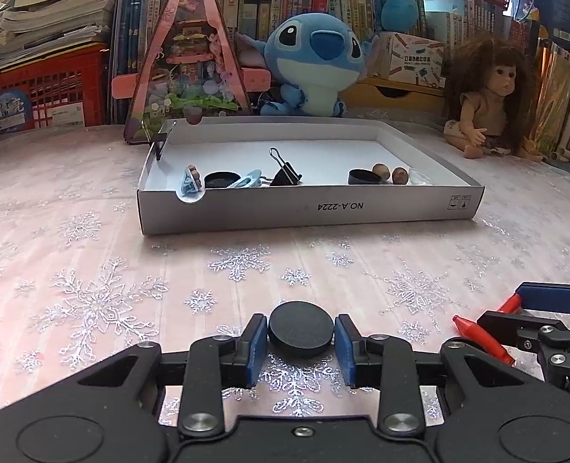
1. I want to know how far the surface at column 361, row 27 is from the camera.
about 56.7 cm
2. What distance is the box at column 305, row 213 from the camera at?
about 25.5 cm
3. Can you tell how far the black disc at column 301, row 328 is from the camera?
about 16.0 cm
4. which one is more distant the surface at column 461, row 92 or the surface at column 510, row 212
the surface at column 461, row 92
5. Let me know the depth of the surface at column 477, row 121.
about 52.9 cm
6. Compute the depth of the surface at column 225, row 120 in camera coordinates.
about 42.4 cm
